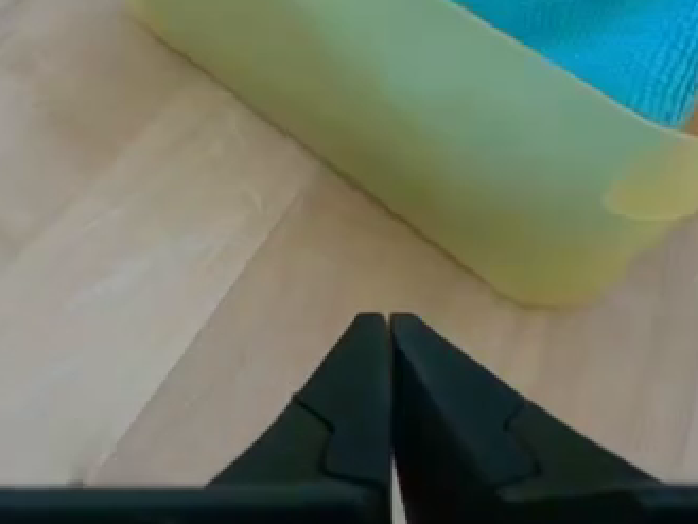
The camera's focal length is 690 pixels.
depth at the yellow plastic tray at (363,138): 0.166 meters
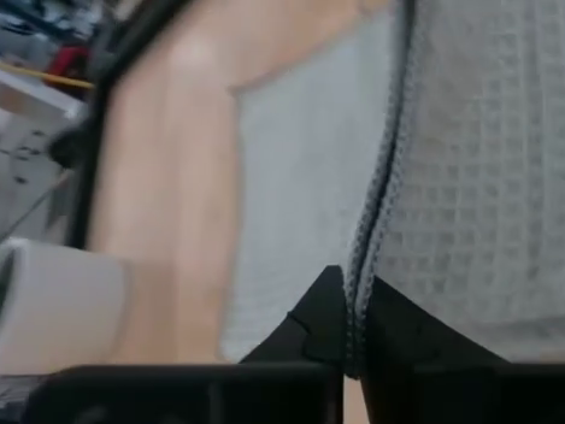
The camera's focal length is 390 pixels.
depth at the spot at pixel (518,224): 0.130 meters
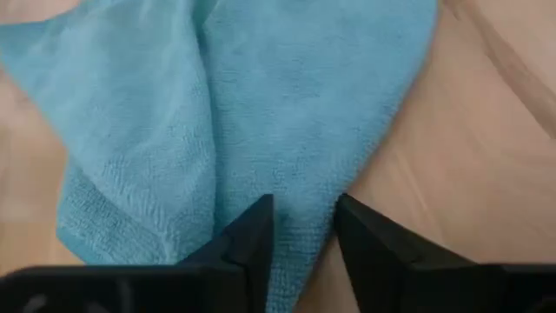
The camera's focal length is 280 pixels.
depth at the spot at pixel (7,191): 0.180 meters
